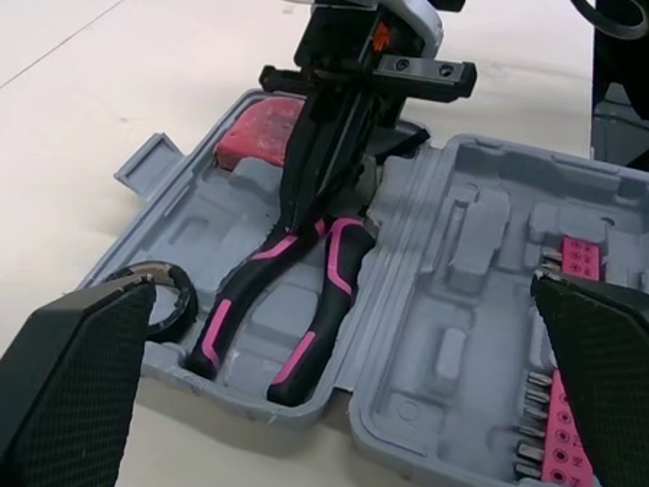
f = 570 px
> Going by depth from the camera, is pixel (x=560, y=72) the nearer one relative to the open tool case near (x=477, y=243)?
No
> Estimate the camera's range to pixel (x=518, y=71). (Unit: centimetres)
About 42.1 centimetres
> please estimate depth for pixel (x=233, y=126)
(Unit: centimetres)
About 32.4 centimetres
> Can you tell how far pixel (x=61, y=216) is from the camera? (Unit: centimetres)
About 30.5 centimetres
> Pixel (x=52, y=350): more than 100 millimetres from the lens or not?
No
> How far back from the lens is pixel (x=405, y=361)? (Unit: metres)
About 0.229 metres
